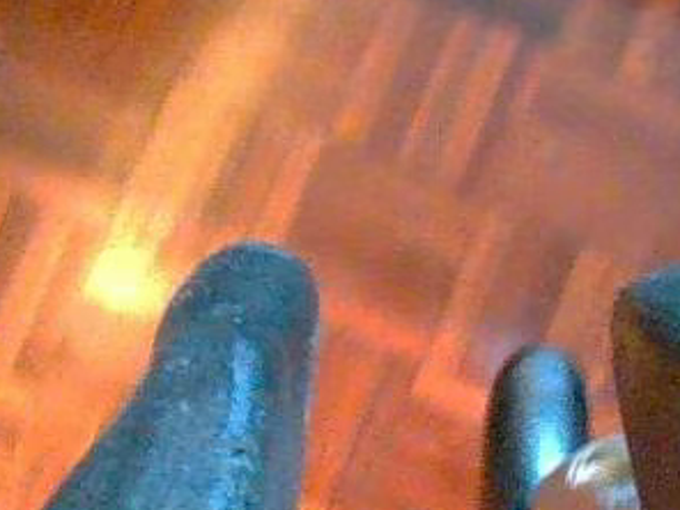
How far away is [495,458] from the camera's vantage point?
2.076 feet

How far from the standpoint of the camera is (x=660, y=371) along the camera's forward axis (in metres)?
0.087

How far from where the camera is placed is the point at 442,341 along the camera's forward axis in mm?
680

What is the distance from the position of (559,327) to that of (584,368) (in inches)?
1.41

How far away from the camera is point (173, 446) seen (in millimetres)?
64

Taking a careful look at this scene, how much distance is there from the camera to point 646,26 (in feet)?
2.237

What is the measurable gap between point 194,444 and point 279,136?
25.06 inches

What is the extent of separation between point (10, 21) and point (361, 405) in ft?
1.271

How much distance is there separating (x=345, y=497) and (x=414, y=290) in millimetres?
159

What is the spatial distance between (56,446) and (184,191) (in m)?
0.210

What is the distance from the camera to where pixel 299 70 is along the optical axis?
692 millimetres

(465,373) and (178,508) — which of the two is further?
(465,373)

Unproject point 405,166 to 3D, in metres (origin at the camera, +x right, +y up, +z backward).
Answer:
(0.048, 0.066, -0.687)

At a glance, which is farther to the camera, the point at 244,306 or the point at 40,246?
the point at 40,246

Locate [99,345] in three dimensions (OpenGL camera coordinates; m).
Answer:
(-0.176, -0.067, -0.694)

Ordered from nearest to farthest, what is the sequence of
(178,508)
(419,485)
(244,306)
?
(178,508)
(244,306)
(419,485)

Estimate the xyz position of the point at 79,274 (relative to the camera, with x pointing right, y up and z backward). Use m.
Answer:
(-0.192, -0.014, -0.696)

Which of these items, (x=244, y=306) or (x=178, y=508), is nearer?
(x=178, y=508)

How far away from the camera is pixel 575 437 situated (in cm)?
61.1

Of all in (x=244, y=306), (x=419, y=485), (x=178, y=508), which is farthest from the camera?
(x=419, y=485)

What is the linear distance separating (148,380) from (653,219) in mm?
655

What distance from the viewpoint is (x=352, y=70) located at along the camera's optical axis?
27.19 inches

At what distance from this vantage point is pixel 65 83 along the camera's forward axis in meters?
0.701
